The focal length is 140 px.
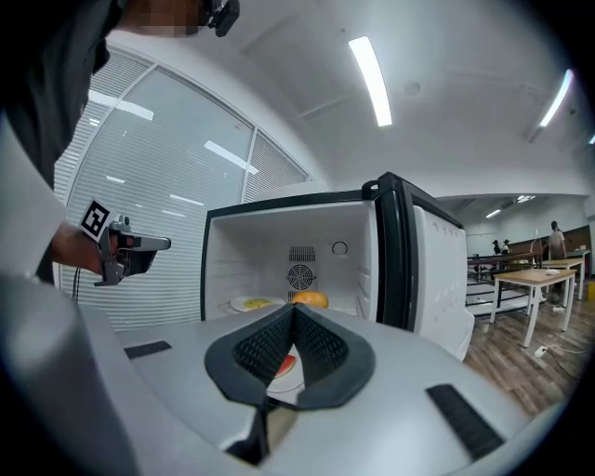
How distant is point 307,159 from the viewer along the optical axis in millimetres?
2086

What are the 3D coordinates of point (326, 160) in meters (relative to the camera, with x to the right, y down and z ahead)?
(0.638, -1.639, 2.812)

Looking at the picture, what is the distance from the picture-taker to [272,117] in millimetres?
1450

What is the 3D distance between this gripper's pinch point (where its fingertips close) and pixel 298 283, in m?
0.348

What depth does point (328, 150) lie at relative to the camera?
2.780 meters

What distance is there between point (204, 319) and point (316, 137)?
3.122 metres

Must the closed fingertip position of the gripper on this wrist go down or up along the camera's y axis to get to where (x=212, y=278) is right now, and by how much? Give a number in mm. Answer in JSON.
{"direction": "down", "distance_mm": 60}

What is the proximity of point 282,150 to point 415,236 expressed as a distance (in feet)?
5.927

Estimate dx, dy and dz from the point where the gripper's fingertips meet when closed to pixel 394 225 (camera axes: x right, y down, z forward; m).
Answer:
(0.141, -0.067, 0.064)

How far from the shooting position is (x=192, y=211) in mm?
772

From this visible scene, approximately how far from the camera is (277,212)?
27.6 centimetres

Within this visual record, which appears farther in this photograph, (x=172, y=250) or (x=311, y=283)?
(x=172, y=250)

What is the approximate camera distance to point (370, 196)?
213 millimetres

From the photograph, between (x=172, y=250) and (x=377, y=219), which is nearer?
(x=377, y=219)

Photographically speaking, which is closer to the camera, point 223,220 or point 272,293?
point 223,220

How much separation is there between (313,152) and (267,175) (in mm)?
1413

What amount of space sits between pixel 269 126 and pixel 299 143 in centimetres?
67.8

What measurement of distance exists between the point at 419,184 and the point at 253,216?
3.004 m

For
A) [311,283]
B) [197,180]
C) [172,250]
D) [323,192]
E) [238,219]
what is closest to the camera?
[323,192]

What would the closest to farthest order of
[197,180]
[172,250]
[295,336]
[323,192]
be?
[295,336], [323,192], [172,250], [197,180]

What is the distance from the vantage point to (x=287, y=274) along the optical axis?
1.524 feet

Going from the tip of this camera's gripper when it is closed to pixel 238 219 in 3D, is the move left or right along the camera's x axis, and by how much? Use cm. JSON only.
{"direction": "left", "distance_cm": 13.9}

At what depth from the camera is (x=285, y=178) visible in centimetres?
164.3

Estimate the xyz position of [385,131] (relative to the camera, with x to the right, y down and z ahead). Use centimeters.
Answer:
(164.8, -195.5, 202.2)

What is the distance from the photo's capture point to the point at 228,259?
384 millimetres

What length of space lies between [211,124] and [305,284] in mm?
1334

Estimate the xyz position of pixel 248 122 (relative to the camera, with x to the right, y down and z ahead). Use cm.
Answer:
(-48.6, -113.2, 113.6)
